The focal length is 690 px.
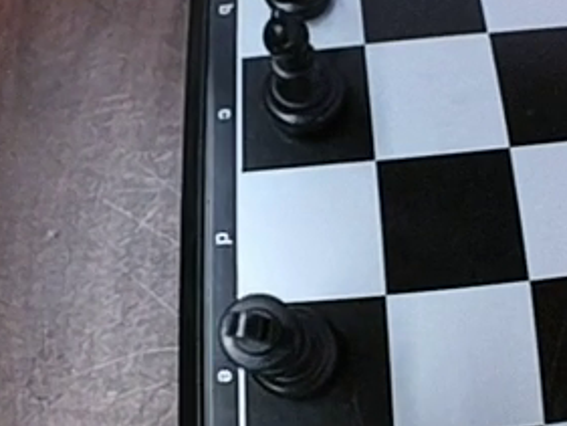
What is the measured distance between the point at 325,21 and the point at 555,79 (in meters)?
0.060

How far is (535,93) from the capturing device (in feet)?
0.509

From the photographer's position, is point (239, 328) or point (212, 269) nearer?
point (239, 328)

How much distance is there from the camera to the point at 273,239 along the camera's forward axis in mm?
156

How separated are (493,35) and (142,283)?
0.110 meters

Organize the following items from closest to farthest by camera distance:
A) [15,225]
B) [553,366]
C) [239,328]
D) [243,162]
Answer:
[239,328], [553,366], [243,162], [15,225]

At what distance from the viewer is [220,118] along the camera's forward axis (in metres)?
0.167

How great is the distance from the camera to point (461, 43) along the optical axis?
0.163 meters

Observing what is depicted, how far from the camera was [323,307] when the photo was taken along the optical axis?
14.9cm

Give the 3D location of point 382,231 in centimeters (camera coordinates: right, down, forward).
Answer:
(2.2, 0.4, 15.2)

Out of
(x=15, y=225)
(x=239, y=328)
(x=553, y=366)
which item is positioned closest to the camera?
(x=239, y=328)

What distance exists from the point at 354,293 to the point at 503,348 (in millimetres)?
35

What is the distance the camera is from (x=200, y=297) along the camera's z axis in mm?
155

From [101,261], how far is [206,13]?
2.85 inches

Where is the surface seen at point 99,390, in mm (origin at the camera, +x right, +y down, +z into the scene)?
(-47, 46, 168)

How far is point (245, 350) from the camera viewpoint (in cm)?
10.9

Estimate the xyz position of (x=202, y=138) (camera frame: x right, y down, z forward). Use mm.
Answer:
(-20, -18, 167)

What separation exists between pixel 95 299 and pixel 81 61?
74 mm

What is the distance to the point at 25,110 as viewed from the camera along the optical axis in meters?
0.199

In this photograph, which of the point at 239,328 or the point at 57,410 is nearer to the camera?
the point at 239,328

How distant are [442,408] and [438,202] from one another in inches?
1.79

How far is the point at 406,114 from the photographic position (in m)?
0.159

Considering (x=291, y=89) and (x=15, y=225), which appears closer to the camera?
(x=291, y=89)
